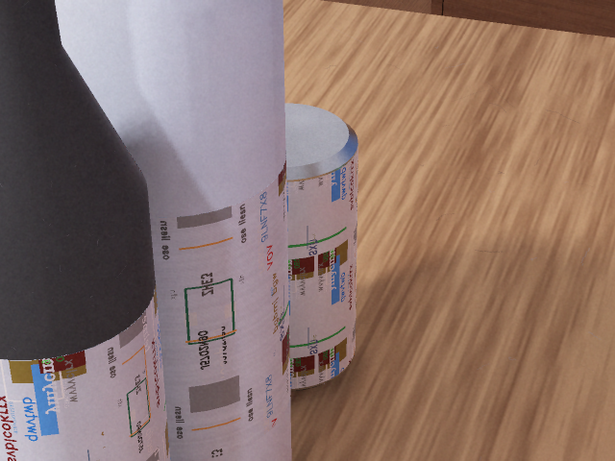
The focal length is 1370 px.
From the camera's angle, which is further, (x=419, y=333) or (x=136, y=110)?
(x=419, y=333)

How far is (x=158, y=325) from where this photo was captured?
1.515ft

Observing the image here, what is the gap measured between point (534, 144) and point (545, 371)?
0.727ft

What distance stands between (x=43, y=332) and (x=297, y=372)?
0.229 metres

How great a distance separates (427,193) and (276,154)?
30.7 centimetres

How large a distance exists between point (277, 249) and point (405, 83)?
41.4 centimetres

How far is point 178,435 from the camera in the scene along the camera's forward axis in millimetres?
536

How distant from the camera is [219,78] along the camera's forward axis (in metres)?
0.458

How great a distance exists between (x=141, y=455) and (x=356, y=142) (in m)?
0.192

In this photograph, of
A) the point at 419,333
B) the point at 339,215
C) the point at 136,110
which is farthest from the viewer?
the point at 419,333

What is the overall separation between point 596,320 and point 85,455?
328mm

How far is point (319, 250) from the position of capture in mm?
598

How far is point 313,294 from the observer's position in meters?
0.609

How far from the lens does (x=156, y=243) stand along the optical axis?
48.7 centimetres

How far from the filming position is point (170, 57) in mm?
448

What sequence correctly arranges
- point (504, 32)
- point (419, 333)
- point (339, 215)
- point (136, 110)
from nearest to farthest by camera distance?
point (136, 110) → point (339, 215) → point (419, 333) → point (504, 32)

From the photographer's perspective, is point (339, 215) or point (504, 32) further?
point (504, 32)

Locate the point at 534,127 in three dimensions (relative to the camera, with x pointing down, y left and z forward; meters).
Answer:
(-0.065, -0.142, 0.860)

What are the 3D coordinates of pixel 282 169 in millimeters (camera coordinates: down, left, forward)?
(-23, 9, 508)

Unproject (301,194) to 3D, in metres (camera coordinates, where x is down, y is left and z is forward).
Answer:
(-0.015, 0.003, 0.579)

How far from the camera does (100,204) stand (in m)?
0.411

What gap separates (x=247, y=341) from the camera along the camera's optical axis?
52.4cm
